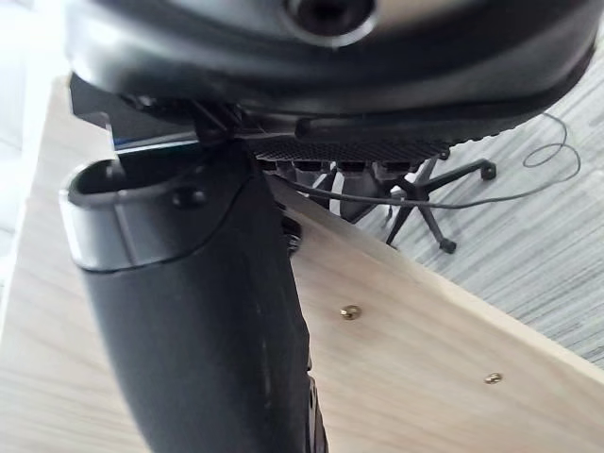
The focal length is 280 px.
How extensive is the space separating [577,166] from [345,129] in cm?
106.7

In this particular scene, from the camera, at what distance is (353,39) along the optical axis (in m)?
0.045

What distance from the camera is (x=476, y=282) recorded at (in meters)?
0.900

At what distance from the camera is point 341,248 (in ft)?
0.356

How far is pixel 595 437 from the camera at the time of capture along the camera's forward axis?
216 millimetres

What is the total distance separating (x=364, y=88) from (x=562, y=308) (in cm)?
92.1

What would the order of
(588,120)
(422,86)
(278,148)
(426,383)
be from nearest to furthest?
(422,86)
(278,148)
(426,383)
(588,120)

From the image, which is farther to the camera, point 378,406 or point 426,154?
point 378,406

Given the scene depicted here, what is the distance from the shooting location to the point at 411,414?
0.570 ft

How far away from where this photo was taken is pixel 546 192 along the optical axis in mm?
835

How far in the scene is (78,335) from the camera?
123mm

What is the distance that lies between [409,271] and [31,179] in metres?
0.137

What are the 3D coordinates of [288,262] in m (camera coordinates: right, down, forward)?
(-0.005, 0.009, 0.077)

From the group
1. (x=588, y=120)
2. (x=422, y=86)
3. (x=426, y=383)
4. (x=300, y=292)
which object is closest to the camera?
(x=422, y=86)

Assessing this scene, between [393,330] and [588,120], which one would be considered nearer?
[393,330]

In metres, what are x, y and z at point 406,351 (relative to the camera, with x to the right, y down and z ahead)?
(0.050, 0.060, 0.143)

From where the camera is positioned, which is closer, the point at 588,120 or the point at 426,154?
the point at 426,154

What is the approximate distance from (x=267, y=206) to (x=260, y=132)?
17 mm

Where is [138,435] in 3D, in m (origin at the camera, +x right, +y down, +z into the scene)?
(-0.099, 0.120, 0.167)

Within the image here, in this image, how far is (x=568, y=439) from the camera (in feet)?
0.692

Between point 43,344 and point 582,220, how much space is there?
1042mm

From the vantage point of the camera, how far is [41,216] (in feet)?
0.311

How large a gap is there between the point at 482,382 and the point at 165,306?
182mm
